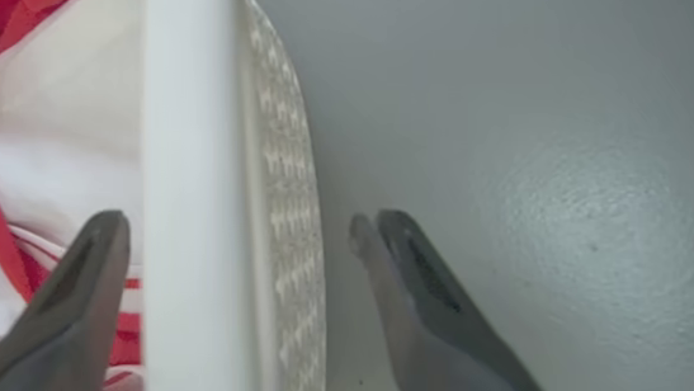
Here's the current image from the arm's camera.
What is the depth value of point (503,250)? Report lengths in millimeters. Tell me briefly.
By my estimate, point (503,250) is 221mm from the camera.
What is the distance between point (547,363) and point (673,283), measured point to point? Report lengths in millimeters. Tell me briefly.
distance from point (547,363) to point (673,283) is roughly 46mm
I want to know how far point (547,363) is from the camera. Report lengths in millimeters. Tell me briefly.
The camera depth at point (547,363) is 221mm.
How far is point (443,220) from where the picture was taken? Report lengths in millimeters. Tell me briefly.
The z-distance from the camera to point (443,220) is 221mm.
Point (458,152) or point (60,39), which one's closer? Use a full sentence.
For point (60,39) versus point (458,152), closer to the camera is point (60,39).
Guess how far point (492,56) is from the lens. Report lengths in millimeters. Tell me briefly.
The z-distance from the camera to point (492,56) is 218mm.
What is the depth value of point (673,283)? Report lengths in millimeters. Tell me briefly.
Point (673,283) is at a depth of 217mm.
